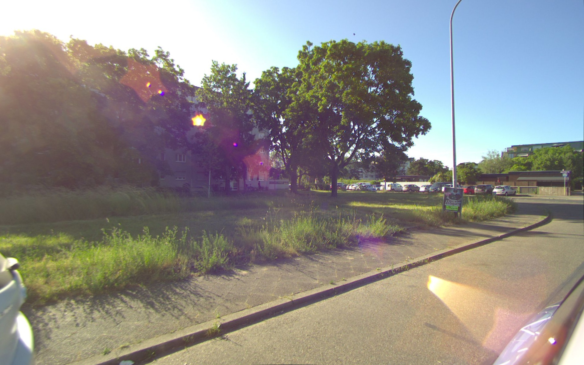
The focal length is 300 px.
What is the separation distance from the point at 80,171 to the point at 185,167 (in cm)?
2577

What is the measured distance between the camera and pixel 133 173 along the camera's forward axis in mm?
23924

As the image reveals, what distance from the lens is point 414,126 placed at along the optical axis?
23537mm

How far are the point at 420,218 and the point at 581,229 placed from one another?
4.99 metres

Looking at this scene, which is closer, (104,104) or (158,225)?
(158,225)

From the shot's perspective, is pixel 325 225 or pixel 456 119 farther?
pixel 456 119

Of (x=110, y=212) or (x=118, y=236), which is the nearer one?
(x=118, y=236)

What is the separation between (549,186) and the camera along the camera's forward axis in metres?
43.1

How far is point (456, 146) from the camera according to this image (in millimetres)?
11585

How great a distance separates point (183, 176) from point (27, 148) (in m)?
24.4

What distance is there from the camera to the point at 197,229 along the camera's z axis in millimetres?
7691

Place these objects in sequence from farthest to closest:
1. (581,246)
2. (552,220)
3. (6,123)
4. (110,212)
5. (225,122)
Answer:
(225,122) > (6,123) > (552,220) > (110,212) > (581,246)

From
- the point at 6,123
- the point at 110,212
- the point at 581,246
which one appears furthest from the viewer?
the point at 6,123

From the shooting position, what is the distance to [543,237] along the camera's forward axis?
8630mm

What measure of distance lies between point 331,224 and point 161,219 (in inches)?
232

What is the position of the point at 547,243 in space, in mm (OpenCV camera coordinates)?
(6471, 1557, 7527)

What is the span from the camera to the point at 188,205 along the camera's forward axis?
13350 millimetres

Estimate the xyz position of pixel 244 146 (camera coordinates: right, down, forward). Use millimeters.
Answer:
(-5357, -3877, 37092)

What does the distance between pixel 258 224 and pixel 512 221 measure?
9907 mm

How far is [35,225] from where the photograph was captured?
8.75 metres

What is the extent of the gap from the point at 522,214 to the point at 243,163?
32802mm

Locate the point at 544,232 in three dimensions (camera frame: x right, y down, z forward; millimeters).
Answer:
(7888, 1597, 9289)

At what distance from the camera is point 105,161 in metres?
23.9
